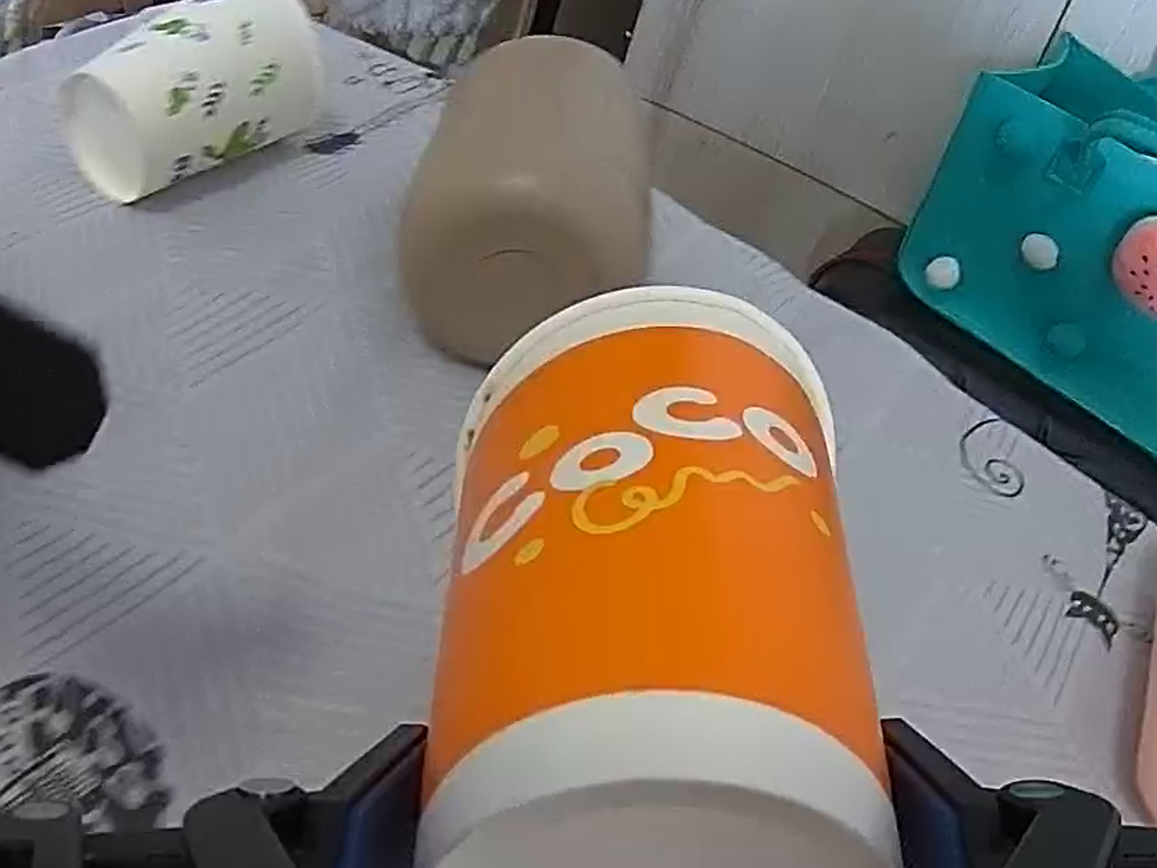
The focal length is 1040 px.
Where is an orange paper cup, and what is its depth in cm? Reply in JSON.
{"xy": [660, 825], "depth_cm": 9.9}
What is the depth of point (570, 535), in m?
0.131
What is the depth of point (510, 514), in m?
0.139
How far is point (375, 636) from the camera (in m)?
0.238
